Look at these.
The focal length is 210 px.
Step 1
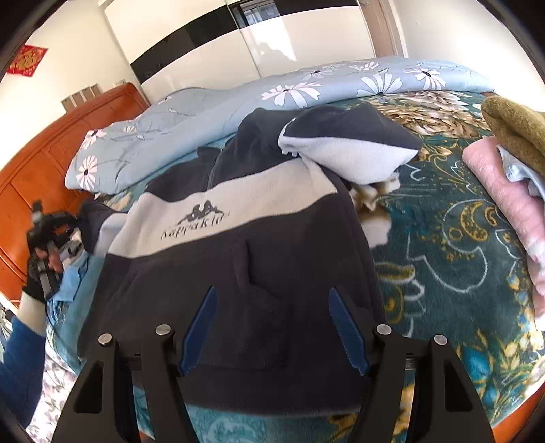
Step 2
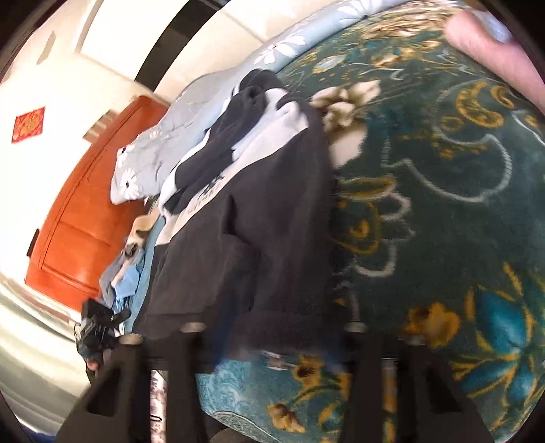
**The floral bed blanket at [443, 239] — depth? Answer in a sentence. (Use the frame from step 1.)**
It's about 148 mm away.

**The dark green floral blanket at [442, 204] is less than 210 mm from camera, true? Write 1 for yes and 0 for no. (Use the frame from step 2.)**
1

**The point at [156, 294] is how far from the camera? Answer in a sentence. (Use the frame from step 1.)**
The depth is 213 mm.

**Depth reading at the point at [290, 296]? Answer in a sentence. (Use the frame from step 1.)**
I'd say 159 mm.

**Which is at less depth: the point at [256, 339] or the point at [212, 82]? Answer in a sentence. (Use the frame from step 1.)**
The closer one is the point at [256, 339].

